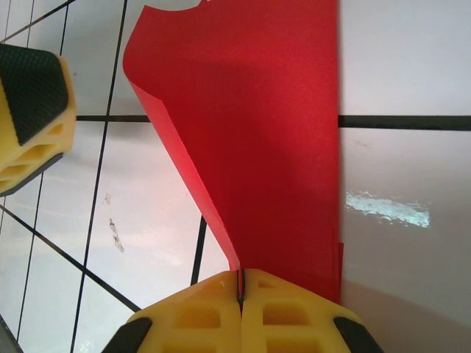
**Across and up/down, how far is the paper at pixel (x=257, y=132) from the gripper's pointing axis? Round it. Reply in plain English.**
Shift 1 cm to the right and 4 cm up.

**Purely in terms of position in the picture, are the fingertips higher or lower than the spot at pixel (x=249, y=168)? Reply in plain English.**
The fingertips are lower in the picture.

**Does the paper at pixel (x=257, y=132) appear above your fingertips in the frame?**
Yes.

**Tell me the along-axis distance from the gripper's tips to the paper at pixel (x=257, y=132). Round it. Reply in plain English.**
About 3 cm, forward only.

